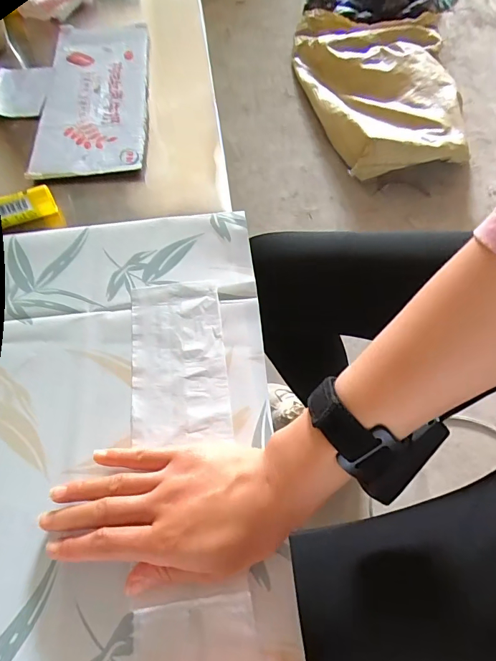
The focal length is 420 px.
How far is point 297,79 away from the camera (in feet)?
4.668

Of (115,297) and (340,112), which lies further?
(340,112)

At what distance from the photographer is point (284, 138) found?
1.299 metres

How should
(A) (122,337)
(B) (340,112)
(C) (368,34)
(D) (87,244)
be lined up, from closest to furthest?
(A) (122,337)
(D) (87,244)
(B) (340,112)
(C) (368,34)

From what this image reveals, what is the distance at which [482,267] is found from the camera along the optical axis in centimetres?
20.5

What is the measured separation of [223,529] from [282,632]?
8.0 centimetres

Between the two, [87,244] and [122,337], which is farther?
[87,244]

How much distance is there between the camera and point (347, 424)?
24.2cm

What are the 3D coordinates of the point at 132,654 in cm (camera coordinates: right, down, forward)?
(-7.2, 20.2, 26.1)

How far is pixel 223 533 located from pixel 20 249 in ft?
1.093

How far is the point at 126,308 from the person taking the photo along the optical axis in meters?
0.381

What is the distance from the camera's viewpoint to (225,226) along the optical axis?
425 millimetres

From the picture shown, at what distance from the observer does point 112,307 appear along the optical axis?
1.252 ft

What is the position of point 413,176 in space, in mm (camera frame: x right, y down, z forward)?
(476, -441, 1197)

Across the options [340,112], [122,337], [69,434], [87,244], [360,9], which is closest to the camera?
[69,434]

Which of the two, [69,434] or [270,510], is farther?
[69,434]

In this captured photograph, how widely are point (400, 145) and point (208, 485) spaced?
43.40 inches

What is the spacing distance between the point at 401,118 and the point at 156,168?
102.4 cm

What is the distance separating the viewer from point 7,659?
260 mm

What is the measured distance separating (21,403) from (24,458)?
45 mm

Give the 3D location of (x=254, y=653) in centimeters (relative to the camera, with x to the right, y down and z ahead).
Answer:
(0.4, 20.1, 26.0)

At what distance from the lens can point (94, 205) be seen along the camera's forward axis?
1.561ft

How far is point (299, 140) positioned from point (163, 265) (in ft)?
3.420
